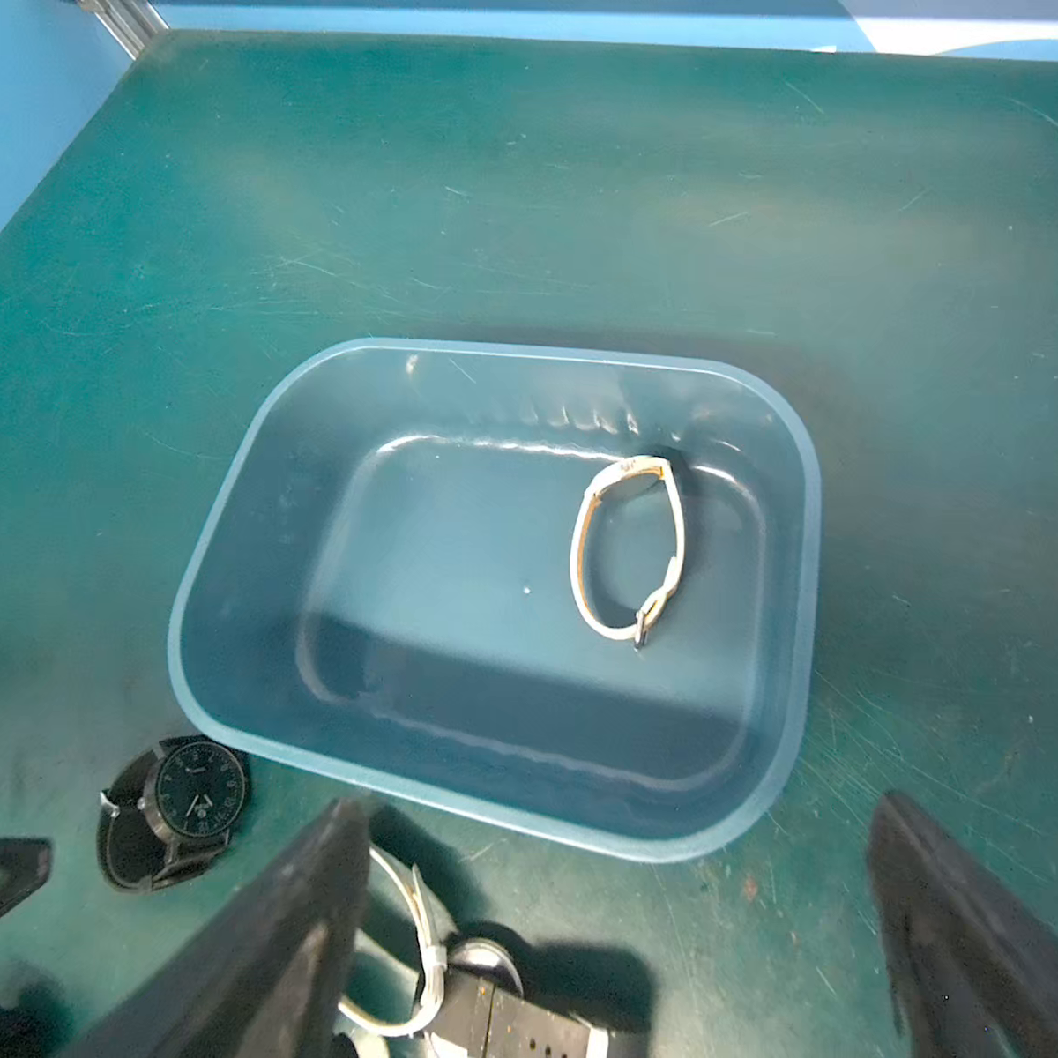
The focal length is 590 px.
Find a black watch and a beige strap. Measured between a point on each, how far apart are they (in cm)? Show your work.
Black watch: at (176, 795), depth: about 24.9 cm
Beige strap: at (641, 465), depth: about 26.4 cm
Gap across the image: about 23.6 cm
Depth gap = 26.4 - 24.9 = 1.5 cm
Straight-line distance = sqrt(gap across the image^2 + depth gap^2) = sqrt(23.6^2 + 1.5^2) = 23.6 cm
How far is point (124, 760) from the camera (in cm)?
29.0
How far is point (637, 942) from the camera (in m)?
0.23
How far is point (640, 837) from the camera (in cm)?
18.5
